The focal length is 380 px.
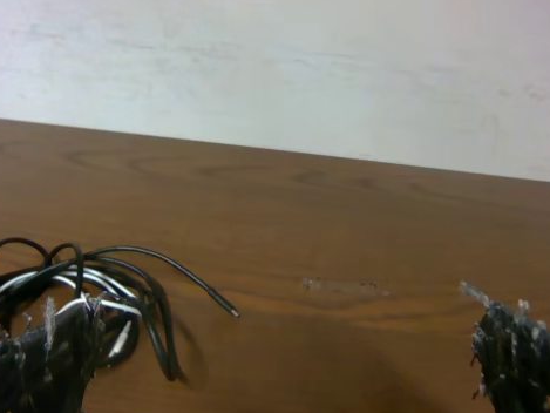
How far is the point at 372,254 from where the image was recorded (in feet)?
1.33

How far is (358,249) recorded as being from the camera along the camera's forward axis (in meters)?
0.41

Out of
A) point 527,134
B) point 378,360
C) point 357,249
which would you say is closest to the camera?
point 378,360

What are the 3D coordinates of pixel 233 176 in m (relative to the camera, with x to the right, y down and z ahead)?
(-0.056, -0.041, 0.527)

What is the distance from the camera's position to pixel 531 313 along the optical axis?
0.35 m

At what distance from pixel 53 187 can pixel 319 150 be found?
15.03 inches

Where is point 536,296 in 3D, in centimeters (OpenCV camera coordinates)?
(25.7, 8.8, 36.7)

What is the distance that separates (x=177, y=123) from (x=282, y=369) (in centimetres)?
45.8

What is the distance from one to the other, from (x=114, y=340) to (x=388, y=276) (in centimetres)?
25.2

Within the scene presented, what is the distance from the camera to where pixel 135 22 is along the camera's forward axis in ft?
1.80

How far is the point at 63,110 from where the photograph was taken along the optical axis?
0.63 metres

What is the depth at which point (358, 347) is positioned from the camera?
0.30m

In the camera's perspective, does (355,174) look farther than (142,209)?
Yes

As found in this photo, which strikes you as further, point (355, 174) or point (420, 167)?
point (420, 167)

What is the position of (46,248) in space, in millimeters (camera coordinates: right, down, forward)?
(-221, 40, 370)

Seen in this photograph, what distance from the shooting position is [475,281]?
38.0 cm

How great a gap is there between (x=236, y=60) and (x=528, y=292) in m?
0.47

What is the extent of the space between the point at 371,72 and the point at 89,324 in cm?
54.0

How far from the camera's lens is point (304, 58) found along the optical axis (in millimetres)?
549

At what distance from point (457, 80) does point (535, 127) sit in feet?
0.47

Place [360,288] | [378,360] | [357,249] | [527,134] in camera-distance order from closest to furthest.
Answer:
[378,360] → [360,288] → [357,249] → [527,134]

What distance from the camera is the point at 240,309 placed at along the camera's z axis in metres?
0.33

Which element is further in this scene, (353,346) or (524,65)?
(524,65)
